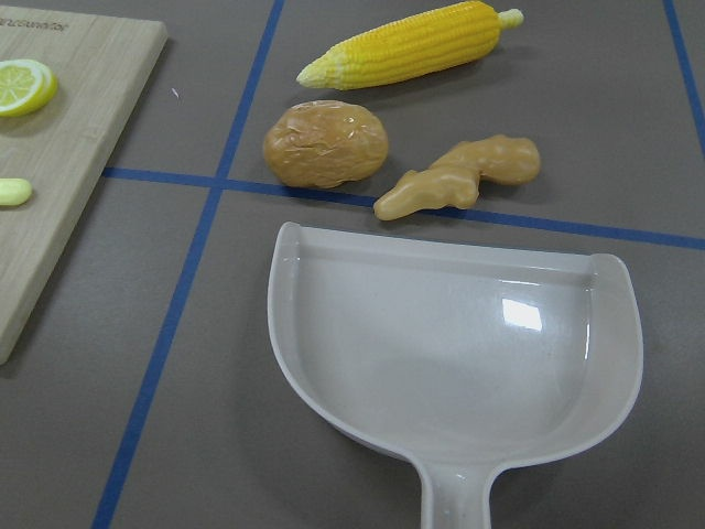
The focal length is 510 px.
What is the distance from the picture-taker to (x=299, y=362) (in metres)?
0.332

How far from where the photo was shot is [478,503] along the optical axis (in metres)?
0.233

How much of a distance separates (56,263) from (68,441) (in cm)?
12.8

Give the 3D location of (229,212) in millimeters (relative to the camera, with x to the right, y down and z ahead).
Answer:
(-94, -42, 390)

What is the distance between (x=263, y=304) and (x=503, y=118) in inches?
10.26

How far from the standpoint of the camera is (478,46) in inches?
17.64

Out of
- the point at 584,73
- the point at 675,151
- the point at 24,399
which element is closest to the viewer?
the point at 24,399

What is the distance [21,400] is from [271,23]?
1.270 feet

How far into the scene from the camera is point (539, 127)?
1.432 feet

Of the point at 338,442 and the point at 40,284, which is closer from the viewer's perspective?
the point at 338,442

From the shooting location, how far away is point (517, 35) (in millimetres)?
493

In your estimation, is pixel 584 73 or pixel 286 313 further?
pixel 584 73

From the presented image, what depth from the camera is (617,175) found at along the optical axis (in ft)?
1.355

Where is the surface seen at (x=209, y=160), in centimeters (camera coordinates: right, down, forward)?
(-11.6, -8.7, 41.4)

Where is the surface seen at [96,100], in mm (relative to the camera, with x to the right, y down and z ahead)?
(-211, -137, 420)

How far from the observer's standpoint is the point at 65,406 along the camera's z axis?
0.318 meters

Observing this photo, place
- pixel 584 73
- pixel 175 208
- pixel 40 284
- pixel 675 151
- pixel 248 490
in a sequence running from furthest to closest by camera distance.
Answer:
pixel 584 73 > pixel 675 151 > pixel 175 208 > pixel 40 284 > pixel 248 490

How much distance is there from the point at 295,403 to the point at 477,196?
0.196 m

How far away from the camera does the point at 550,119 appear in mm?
442

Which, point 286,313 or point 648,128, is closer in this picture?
point 286,313

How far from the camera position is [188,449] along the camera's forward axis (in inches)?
12.09

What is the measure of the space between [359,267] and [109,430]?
0.190m

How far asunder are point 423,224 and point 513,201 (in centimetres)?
7.5
